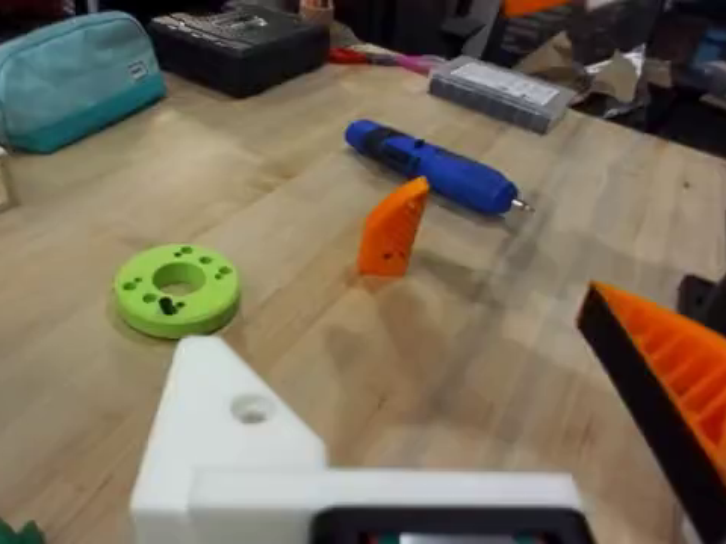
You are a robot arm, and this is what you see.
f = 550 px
Operator: Looking at the picture, what's the actual width of the bright-green disc @ <176, 281>?
Robot: 84 millimeters.
Operator: Which is the more distant of the teal pouch @ <68, 77> and the bright-green disc @ <176, 281>?
Robot: The teal pouch.
Operator: What's the distance between the bright-green disc @ <176, 281> and the teal pouch @ <68, 77>?
Robot: 284 millimeters.
